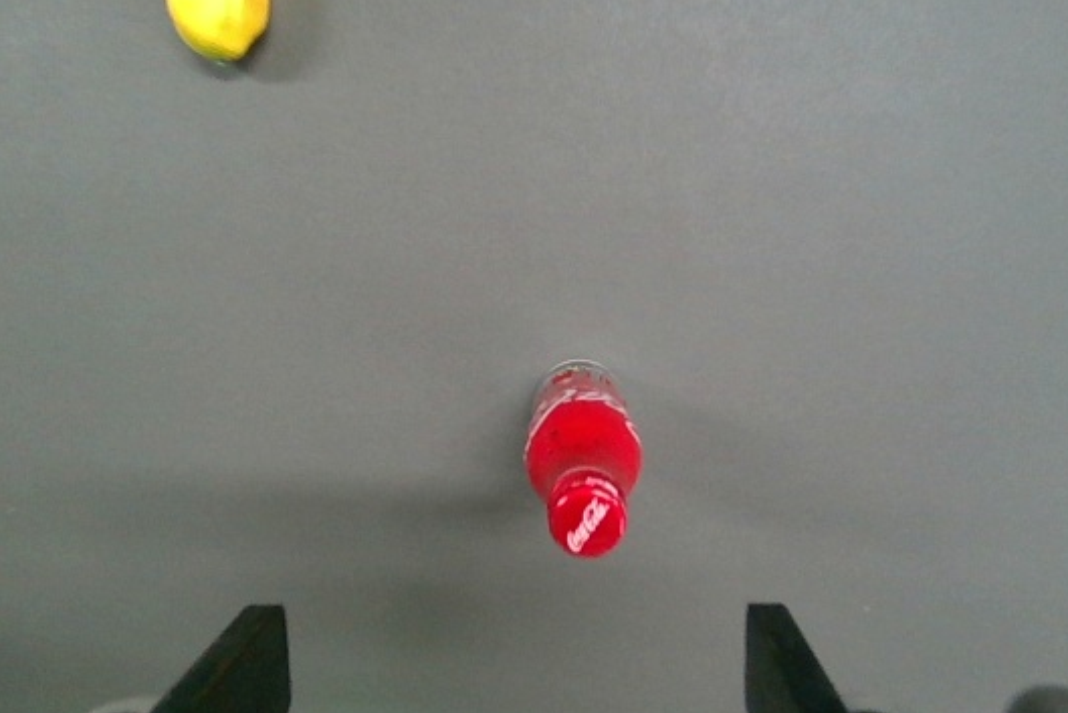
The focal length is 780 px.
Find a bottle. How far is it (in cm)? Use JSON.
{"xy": [580, 447], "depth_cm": 30.0}
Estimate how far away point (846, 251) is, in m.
0.437
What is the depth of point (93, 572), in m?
0.462
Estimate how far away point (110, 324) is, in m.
0.440
